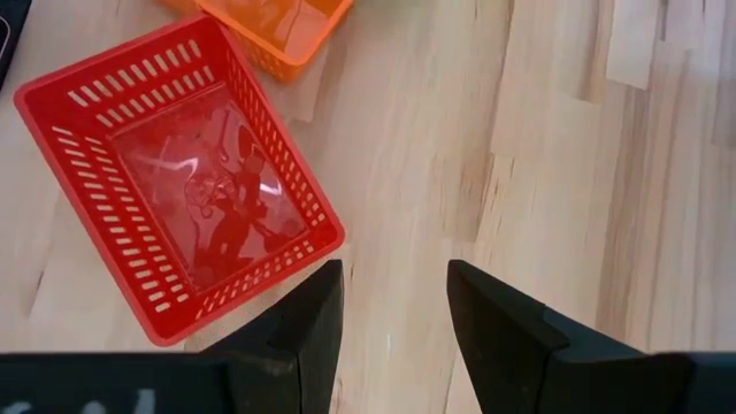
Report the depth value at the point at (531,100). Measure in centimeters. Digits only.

29.7

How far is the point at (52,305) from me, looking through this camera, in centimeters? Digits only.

22.2

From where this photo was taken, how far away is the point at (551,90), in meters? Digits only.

0.302

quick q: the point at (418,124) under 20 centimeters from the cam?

No.

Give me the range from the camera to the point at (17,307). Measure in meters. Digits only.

0.219

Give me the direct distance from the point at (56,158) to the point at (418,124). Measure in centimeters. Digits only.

21.6

